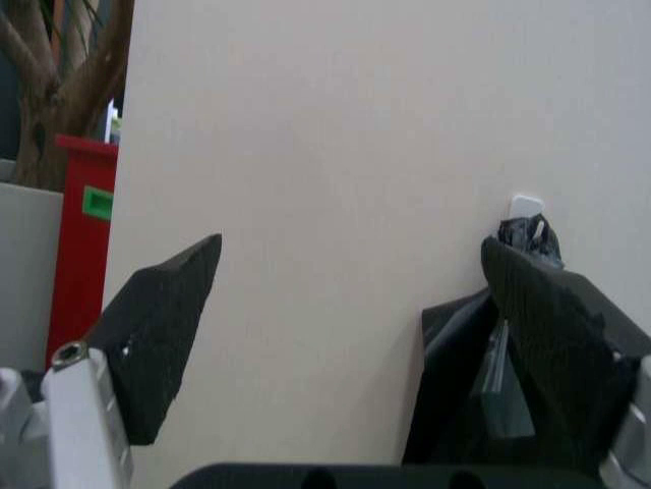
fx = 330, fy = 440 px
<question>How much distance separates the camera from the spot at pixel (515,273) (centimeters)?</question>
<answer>10.3 cm</answer>
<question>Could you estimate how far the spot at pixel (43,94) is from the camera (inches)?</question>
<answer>28.9 in</answer>
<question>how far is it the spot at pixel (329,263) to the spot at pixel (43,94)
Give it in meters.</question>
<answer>0.740 m</answer>
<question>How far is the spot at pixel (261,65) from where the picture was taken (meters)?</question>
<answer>0.461 m</answer>
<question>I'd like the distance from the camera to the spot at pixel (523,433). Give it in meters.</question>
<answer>0.448 m</answer>
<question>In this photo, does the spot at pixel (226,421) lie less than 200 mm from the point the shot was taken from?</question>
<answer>no</answer>
